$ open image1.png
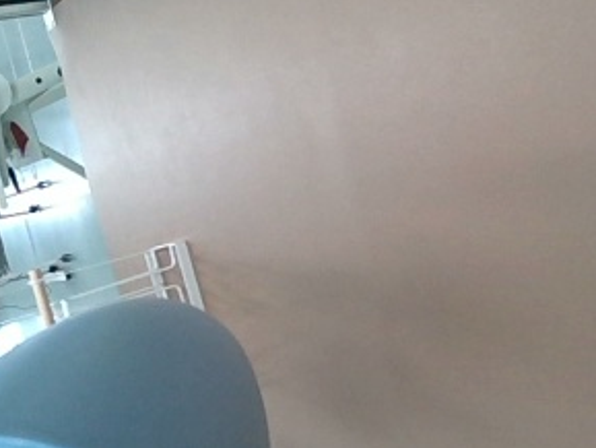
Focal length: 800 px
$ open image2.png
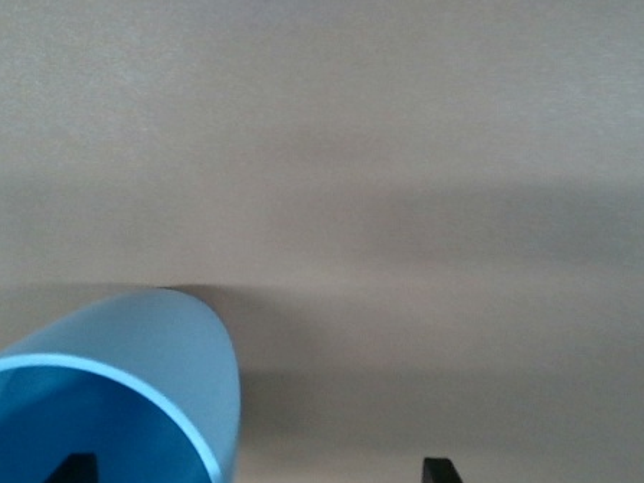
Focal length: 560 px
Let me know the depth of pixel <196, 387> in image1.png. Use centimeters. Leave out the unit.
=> 14.7
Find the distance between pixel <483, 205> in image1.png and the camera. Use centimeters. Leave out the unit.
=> 51.0
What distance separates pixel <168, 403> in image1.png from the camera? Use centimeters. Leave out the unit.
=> 13.4
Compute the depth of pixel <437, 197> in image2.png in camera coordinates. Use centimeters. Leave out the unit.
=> 22.3
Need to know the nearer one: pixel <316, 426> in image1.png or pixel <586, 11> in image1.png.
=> pixel <586, 11> in image1.png
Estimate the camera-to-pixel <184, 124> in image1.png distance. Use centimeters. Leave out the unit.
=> 90.6
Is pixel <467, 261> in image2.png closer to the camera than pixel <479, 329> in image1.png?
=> Yes.
